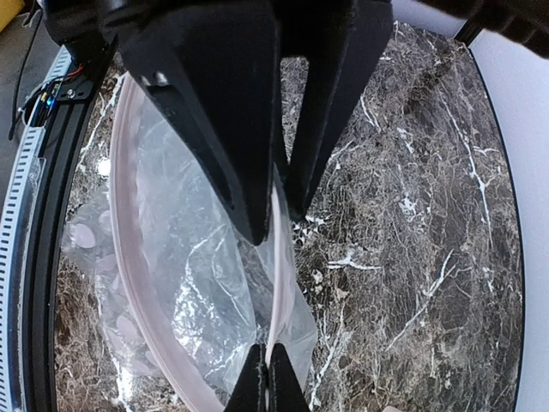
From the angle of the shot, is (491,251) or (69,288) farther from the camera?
(491,251)

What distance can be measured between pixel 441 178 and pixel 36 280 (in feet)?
1.931

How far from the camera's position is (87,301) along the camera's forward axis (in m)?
0.302

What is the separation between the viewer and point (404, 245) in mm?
352

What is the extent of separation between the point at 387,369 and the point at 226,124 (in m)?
0.368

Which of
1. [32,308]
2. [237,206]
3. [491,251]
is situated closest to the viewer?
[237,206]

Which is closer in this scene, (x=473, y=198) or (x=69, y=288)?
(x=69, y=288)

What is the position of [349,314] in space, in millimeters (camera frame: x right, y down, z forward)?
(99, 128, 325)

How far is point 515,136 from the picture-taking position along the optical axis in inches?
16.30

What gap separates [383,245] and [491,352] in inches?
10.39

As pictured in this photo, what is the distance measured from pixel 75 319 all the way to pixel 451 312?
49.3 cm

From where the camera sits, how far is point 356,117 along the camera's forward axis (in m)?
0.397

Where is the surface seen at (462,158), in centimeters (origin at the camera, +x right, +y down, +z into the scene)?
(31.7, -7.8, 39.8)

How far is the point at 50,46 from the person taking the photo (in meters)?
0.398

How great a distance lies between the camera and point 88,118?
0.366 metres

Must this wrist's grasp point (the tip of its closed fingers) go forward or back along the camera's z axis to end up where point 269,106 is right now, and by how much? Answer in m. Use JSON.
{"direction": "back", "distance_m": 0.034}

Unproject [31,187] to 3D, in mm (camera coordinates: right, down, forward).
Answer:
(-338, -27, 329)

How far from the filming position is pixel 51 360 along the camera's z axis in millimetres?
274

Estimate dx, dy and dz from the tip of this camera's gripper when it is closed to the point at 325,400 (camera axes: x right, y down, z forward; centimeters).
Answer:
(7.0, 17.9, 20.1)

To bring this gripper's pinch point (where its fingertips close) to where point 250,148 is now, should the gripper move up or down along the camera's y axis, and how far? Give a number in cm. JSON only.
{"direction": "up", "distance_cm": 6.6}

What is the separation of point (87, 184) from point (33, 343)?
0.232 metres

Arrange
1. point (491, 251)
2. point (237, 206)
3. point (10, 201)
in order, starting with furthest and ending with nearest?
point (491, 251), point (10, 201), point (237, 206)

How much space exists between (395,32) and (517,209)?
15.88 inches

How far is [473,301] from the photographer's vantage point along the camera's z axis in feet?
1.109

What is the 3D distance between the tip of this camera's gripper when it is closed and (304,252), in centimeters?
25.1

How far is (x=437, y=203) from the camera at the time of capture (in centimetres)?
37.2

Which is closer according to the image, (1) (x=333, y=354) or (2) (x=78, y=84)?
(1) (x=333, y=354)
